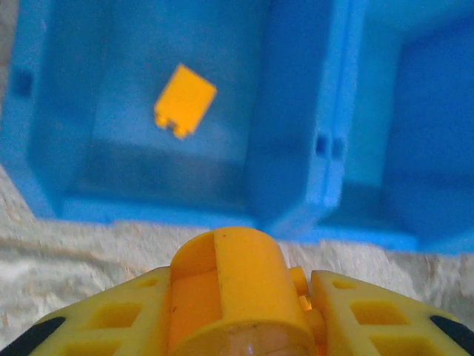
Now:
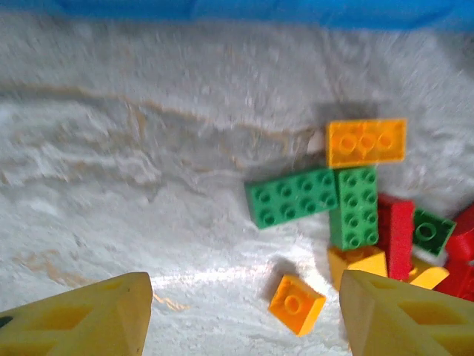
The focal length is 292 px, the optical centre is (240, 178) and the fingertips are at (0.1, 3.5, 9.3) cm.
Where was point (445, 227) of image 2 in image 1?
out of view
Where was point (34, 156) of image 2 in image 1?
[38, 304]
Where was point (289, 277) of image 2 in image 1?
out of view
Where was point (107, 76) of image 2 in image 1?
[116, 246]
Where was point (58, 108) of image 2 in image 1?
[69, 267]
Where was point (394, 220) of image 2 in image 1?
out of view
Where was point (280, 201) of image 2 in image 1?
out of view
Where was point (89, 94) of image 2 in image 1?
[98, 258]
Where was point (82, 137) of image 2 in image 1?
[83, 291]
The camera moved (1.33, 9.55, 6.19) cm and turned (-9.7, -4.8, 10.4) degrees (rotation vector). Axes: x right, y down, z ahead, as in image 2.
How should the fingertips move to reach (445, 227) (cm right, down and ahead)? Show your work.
Match in image 1: out of view, so can't triangulate
Estimated depth ≈ 23.7 cm
Right of the camera ≈ 16.9 cm
Down from the camera ≈ 4.0 cm
From the fingertips = (right, down, depth) − fingertips = (16.9, 4.0, 23.7) − (0.1, 3.5, 9.3) = (16.8, 0.5, 14.4) cm
Between the fingers? no
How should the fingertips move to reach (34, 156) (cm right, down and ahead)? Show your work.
Match in image 1: (38, 304)
Lens distortion: small
With the camera's turn undone = (38, 304) rotated by (9.7, 4.8, -10.4) degrees = (102, 273)
Shift in y = 273 − 156 = 117 px
Pixels from centre = 273 − 178 = 95 px
Depth = (focal length × move down − pixels from centre × move ahead) ÷ shift = (292 × 9.55 − 95 × 6.19) ÷ 117 = (2788.6 − 588.05) ÷ 117 = 2200.55 ÷ 117 = 18.8 cm
Right of the camera ≈ -13.5 cm
Down from the camera ≈ -1.5 cm
From the fingertips = (right, down, depth) − fingertips = (-13.5, -1.5, 18.8) − (0.1, 3.5, 9.3) = (-13.6, -5.0, 9.5) cm
Between the fingers? no
